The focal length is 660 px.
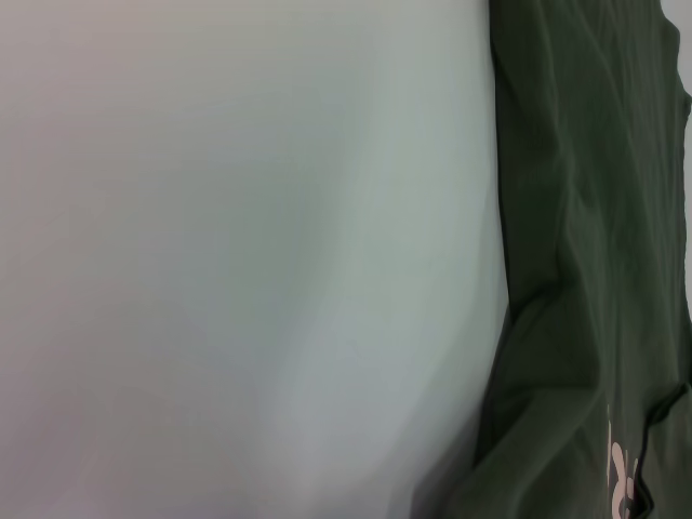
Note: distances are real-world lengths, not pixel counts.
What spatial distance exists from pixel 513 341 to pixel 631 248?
214 mm

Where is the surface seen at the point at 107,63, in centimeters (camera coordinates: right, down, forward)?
(-3.9, -3.4, 11.2)

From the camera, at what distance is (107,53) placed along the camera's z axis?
0.113 meters

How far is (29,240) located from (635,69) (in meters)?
0.502

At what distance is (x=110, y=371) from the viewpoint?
0.109m

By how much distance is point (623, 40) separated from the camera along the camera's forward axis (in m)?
0.459

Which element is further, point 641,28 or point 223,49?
point 641,28

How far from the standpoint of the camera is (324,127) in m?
0.165

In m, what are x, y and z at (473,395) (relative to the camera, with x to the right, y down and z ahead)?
(0.046, 0.045, 0.229)

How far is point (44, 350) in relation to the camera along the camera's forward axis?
0.100m

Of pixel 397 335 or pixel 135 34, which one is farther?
pixel 397 335

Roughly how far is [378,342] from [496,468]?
60 millimetres

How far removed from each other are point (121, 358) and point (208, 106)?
5.3 centimetres

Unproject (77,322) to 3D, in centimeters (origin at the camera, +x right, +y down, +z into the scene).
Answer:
(-4.1, 0.9, 10.4)

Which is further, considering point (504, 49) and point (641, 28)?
point (641, 28)

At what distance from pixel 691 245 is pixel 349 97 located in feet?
2.174

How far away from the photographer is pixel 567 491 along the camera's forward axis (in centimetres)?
25.1

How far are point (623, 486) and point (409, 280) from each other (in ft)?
0.881

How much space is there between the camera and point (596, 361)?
0.231 m

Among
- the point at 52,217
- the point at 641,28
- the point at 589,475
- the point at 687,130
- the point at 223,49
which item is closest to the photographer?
the point at 52,217

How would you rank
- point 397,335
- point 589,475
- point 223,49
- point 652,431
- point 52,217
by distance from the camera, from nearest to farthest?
point 52,217
point 223,49
point 397,335
point 589,475
point 652,431

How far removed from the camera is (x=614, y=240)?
410mm

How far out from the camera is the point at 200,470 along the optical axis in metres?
0.124
